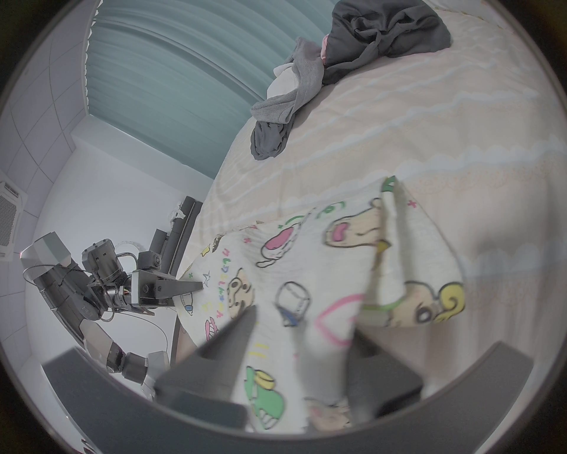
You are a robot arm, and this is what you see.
- the depth at the point at 244,102 in cm?
= 116.6
- How far back from the lens is the point at 302,166 in cm?
= 22.7
- Judging from the image, how far is the point at 175,261 from the point at 226,103 in cm?
= 203.0
